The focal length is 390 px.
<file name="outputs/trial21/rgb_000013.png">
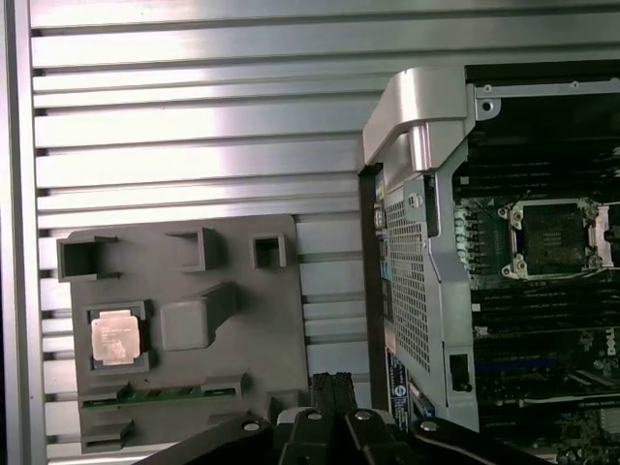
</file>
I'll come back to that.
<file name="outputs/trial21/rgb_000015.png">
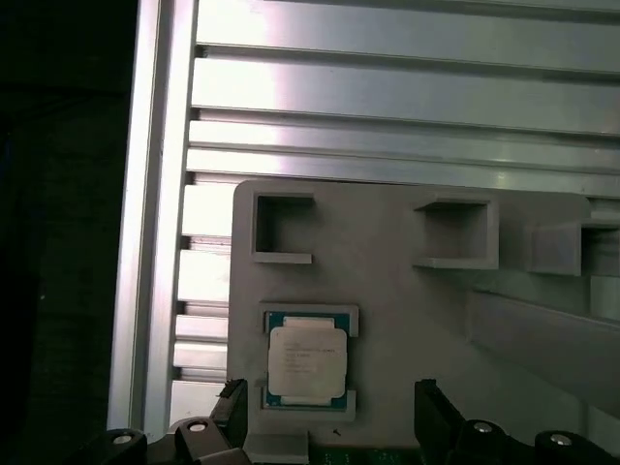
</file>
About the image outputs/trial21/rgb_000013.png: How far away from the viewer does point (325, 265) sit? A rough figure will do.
About 15 inches
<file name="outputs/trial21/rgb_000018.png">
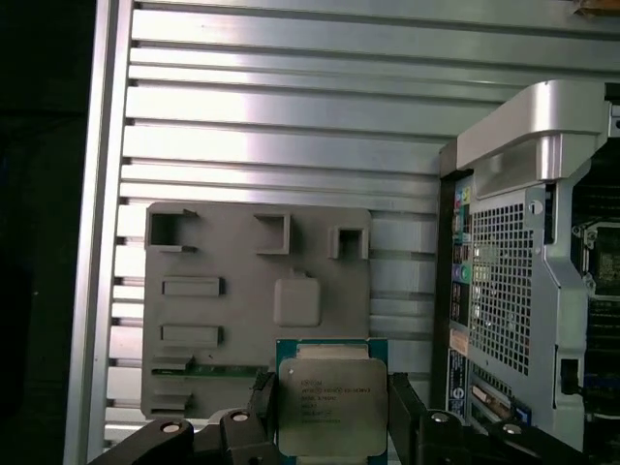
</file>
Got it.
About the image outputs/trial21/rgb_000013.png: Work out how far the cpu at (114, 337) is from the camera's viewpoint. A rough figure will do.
About 14 inches
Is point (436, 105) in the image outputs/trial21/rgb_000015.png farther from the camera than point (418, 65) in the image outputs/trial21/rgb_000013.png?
No
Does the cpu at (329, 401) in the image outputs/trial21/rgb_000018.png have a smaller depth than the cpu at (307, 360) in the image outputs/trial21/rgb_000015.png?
Yes
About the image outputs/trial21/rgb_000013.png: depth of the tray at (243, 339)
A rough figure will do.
About 14 inches
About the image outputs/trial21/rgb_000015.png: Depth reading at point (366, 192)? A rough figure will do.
About 9 inches
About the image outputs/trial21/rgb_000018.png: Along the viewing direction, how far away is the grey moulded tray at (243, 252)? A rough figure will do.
About 15 inches
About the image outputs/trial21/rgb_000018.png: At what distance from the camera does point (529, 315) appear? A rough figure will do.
About 10 inches
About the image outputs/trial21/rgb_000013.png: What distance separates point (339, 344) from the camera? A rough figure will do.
About 15 inches
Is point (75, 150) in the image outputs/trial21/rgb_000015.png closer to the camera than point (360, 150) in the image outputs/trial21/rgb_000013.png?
No
